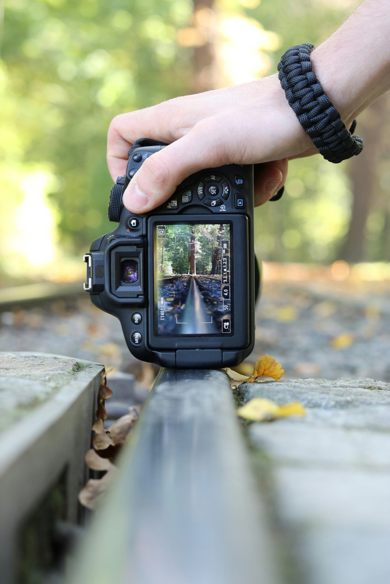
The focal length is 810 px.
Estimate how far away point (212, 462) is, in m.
0.335
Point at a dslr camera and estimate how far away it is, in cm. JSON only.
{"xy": [182, 268], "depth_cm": 46.7}
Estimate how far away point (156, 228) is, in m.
0.472
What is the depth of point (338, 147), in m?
0.483
